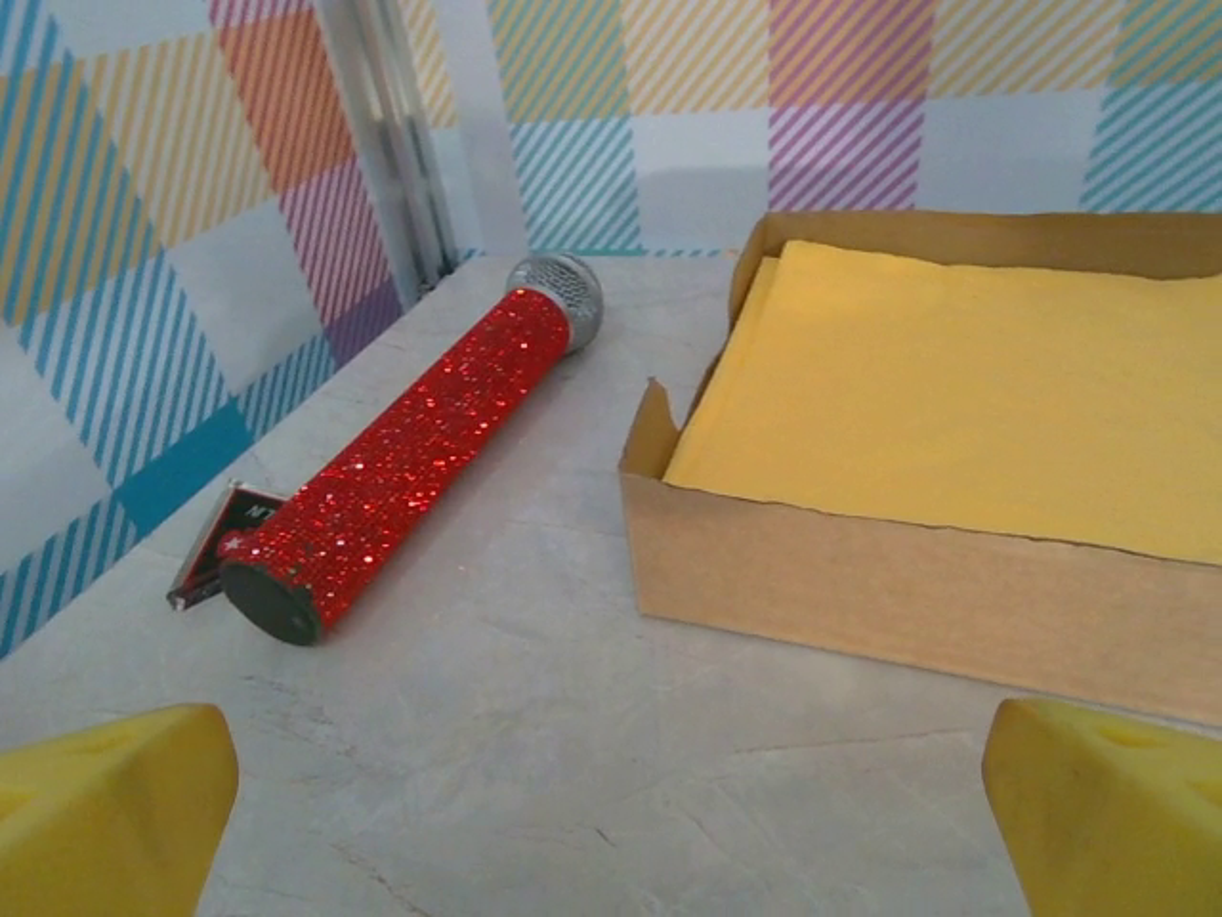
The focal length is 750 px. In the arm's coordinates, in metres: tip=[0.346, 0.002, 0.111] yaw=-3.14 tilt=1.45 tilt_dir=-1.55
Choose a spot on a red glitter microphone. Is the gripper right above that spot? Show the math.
Red glitter microphone: at (411, 461)
Going straight down, the gripper lands: below the picture
Gap right in the picture ≈ -0.076 m
Gap up in the picture ≈ 0.169 m
Picture right, in the arm's axes = (cos(yaw), sin(yaw)) = (cos(-3.14), sin(-3.14)) = (-1.000, -0.002)
Picture up, in the arm's axes = (-sin(yaw), cos(yaw)) = (0.002, -1.000)
Move = gap right × picture right + gap up × picture up = -0.076 × (-1.000, -0.002) + 0.169 × (0.002, -1.000) = (0.076, -0.169) m
Target = tip + move = (0.346, 0.002) + (0.076, -0.169) = (0.422, -0.167) m
Length of the move = √(0.076² + (-0.169)²) = 0.185 m
Lined up (within 0.02 m)? 0.185 ≥ 0.02, so no
